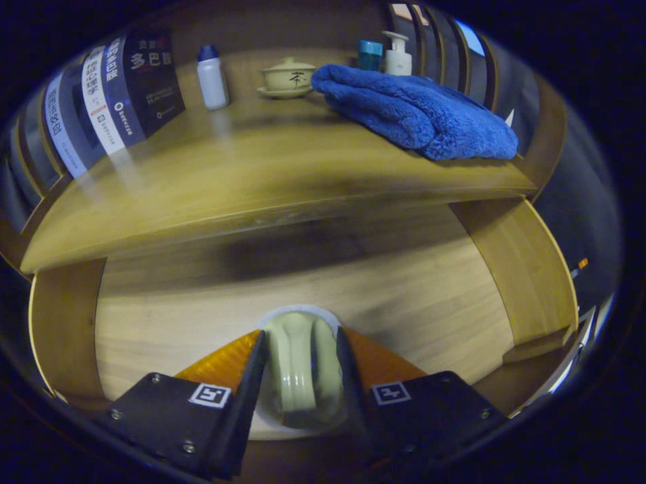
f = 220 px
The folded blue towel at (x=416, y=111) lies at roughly 10.3 cm from the camera.
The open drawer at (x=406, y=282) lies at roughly 20.2 cm from the camera.
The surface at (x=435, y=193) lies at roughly 11.3 cm from the camera.
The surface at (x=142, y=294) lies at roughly 17.6 cm from the camera.
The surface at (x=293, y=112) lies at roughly 18.6 cm from the camera.
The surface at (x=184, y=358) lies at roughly 14.1 cm from the camera.
